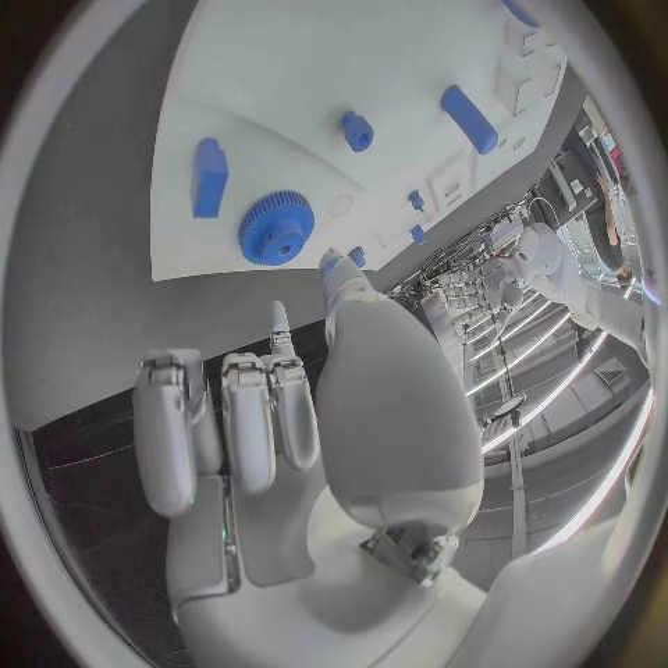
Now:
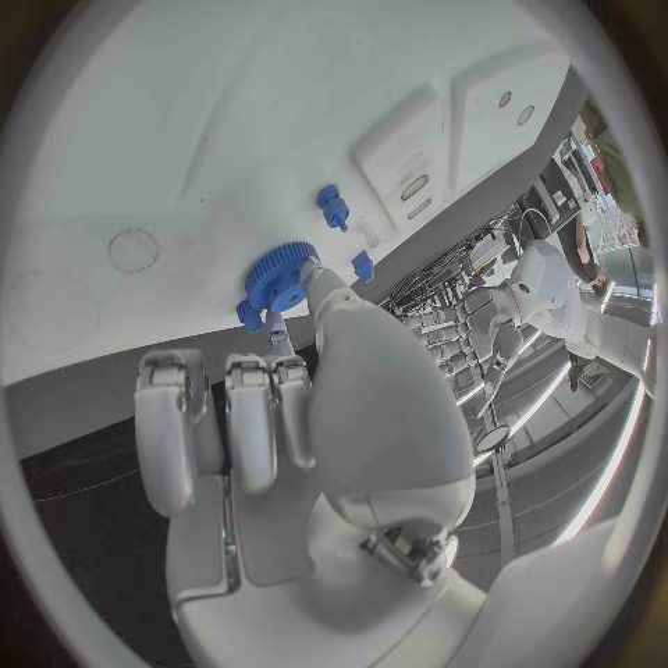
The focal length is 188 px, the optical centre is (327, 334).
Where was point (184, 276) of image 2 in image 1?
[345, 221]
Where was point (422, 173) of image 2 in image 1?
[457, 182]
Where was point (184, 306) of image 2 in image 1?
[331, 242]
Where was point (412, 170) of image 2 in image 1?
[452, 182]
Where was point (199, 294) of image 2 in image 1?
[342, 235]
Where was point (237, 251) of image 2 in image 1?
[371, 214]
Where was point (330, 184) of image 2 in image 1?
[415, 190]
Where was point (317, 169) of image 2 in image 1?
[414, 182]
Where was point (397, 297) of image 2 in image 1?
[426, 270]
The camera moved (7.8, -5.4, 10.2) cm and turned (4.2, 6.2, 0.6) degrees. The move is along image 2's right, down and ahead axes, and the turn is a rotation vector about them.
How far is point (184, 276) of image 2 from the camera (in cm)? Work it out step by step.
Match in image 1: (345, 221)
Lens distortion: too large to triangulate
Depth by eye: about 8.5 cm
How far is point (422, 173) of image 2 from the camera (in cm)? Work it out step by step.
Match in image 1: (457, 182)
Lens distortion: too large to triangulate
Depth by eye: about 9.9 cm
